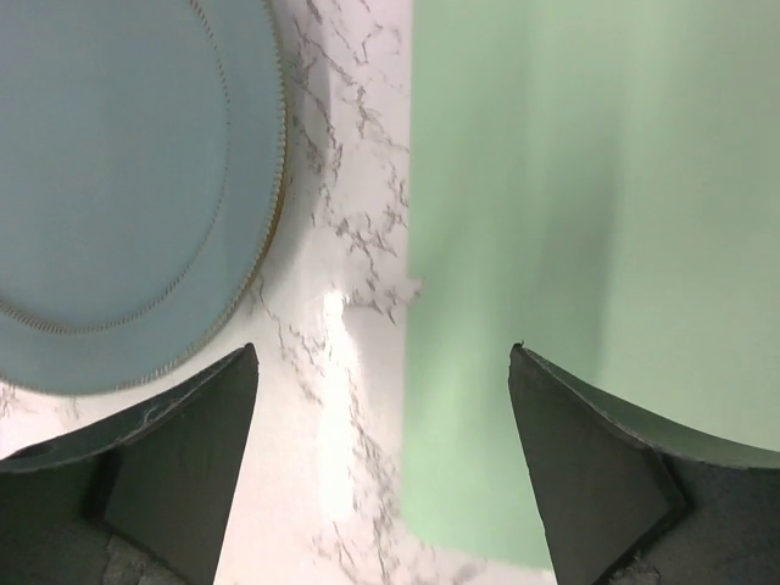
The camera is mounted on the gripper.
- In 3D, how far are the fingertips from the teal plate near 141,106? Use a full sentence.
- From the end effector fingertips to the teal plate near 141,106 it is 147 mm.
